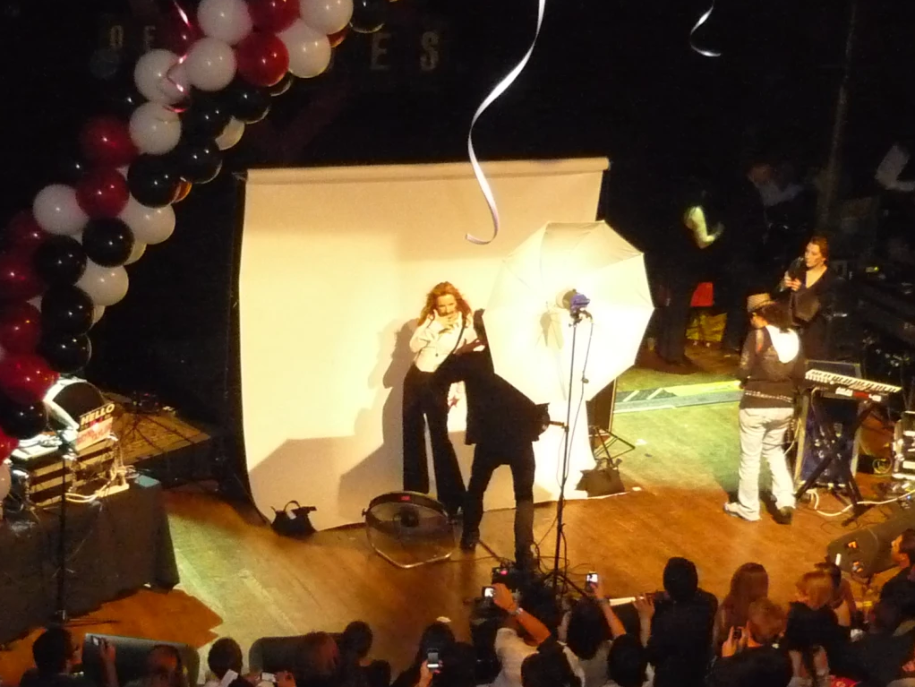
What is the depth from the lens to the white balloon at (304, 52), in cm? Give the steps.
Edges: (297, 19), (316, 76)
Physical size across the view ≈ 21.9 cm
Apparent size = sqrt((316 - 297)^2 + (76 - 19)^2) = 60 px
Focal length ≈ 1790 px
Depth = focal length * physical size / apparent size = 1790 * 21.9 / 60 = 653.4 cm
